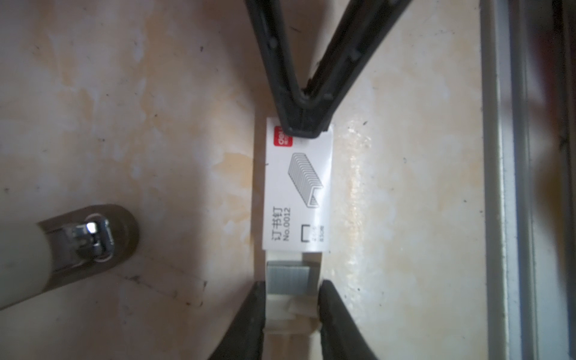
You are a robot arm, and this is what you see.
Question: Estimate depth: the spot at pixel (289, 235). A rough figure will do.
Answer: Depth: 0.09 m.

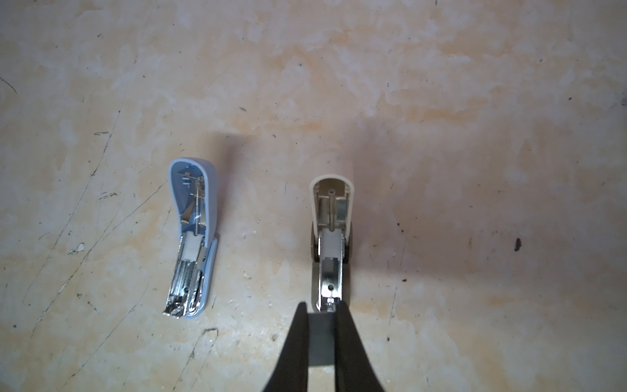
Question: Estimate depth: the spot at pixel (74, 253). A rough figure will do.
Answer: Depth: 0.18 m.

